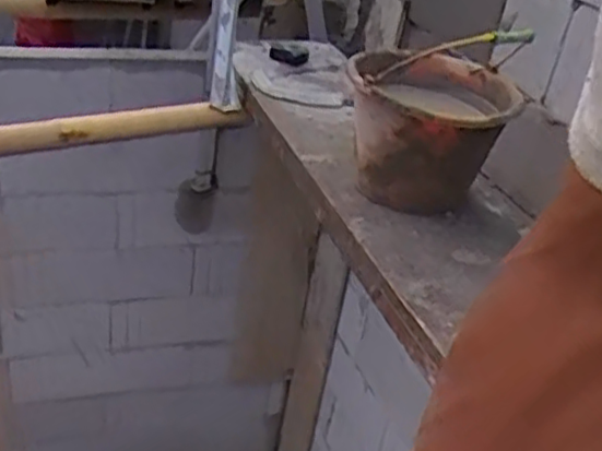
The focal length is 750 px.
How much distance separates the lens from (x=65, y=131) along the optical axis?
1.541 metres

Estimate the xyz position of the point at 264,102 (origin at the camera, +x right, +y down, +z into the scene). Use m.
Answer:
(-0.076, -0.261, 1.578)

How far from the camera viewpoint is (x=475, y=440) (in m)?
0.355

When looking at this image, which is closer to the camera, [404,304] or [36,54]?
[404,304]

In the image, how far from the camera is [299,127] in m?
1.516

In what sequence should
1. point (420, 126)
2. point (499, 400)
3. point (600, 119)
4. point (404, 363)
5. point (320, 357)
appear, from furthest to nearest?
point (320, 357), point (404, 363), point (420, 126), point (499, 400), point (600, 119)

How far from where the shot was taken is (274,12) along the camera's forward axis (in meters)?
2.214

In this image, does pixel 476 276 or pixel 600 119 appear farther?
pixel 476 276

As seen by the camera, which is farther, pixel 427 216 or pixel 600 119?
pixel 427 216

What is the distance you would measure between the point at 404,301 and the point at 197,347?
1.825 m

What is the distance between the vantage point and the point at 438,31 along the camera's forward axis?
69.08 inches

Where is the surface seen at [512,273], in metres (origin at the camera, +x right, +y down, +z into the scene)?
(0.098, 0.022, 0.353)

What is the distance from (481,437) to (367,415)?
6.717 feet

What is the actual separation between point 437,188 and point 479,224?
0.090 meters

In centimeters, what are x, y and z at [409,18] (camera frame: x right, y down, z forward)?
(27.0, -51.9, 188.4)

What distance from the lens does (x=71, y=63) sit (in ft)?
6.973

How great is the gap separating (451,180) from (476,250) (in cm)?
13.8

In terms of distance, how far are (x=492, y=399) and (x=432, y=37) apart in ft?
5.031

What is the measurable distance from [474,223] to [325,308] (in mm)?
1394

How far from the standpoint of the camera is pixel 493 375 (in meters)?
0.355

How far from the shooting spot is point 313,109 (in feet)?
5.178

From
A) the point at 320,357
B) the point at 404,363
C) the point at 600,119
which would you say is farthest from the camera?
the point at 320,357

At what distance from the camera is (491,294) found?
0.359 metres
